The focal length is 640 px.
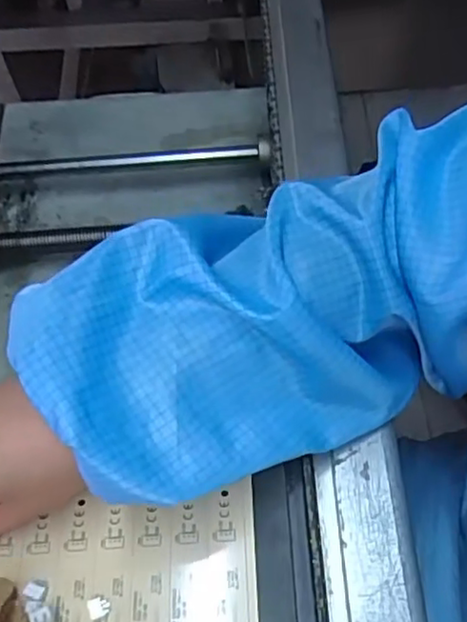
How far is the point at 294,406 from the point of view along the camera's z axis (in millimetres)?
334

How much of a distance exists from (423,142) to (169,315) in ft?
0.511

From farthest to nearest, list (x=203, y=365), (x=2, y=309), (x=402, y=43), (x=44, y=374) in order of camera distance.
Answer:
1. (x=402, y=43)
2. (x=2, y=309)
3. (x=203, y=365)
4. (x=44, y=374)

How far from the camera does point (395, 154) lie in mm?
333

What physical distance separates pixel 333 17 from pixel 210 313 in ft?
5.068

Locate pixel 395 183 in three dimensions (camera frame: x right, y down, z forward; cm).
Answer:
(8.3, -6.4, 32.8)

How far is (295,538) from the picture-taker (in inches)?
13.19

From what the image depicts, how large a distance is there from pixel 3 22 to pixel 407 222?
0.877 meters

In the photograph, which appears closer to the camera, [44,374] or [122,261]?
[44,374]

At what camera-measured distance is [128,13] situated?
1.015 m

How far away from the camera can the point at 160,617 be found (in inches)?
12.49

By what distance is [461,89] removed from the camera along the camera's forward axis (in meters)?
1.581

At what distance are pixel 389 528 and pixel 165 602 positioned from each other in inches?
4.83

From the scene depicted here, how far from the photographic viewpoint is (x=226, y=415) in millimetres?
317

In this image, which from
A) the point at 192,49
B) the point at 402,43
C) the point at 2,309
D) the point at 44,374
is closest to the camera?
the point at 44,374

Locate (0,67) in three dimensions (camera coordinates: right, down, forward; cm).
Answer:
(-36.2, -37.6, 106.2)

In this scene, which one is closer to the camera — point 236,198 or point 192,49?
point 236,198

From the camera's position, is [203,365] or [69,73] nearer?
[203,365]

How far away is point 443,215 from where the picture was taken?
0.319 m

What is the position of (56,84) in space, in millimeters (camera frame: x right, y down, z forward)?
(-287, -367, 1105)

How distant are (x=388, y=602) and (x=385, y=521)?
41 millimetres

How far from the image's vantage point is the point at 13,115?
0.694 metres
